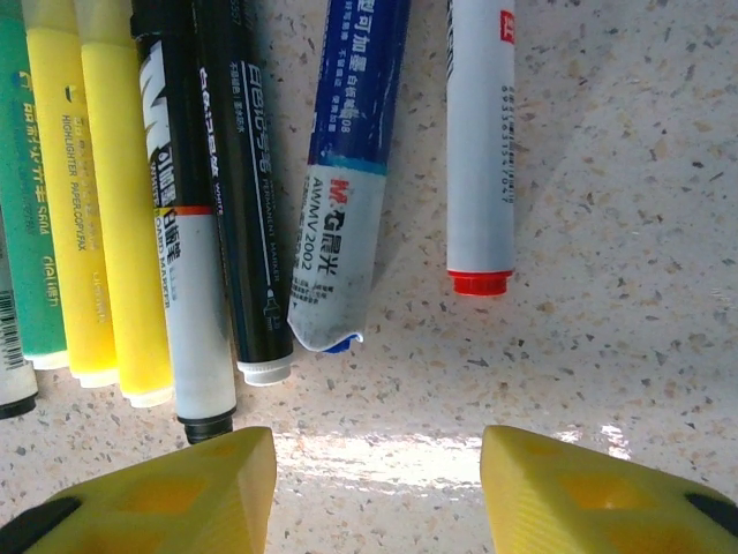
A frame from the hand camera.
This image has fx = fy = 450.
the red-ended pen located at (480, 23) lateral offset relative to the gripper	0.022 m right
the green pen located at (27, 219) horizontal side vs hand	Left
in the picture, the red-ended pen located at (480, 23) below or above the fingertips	Above
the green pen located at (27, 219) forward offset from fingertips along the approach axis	0.054 m
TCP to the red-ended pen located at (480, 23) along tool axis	0.042 m
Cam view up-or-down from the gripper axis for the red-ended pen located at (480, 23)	Up
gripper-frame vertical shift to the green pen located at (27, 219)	0.031 m up
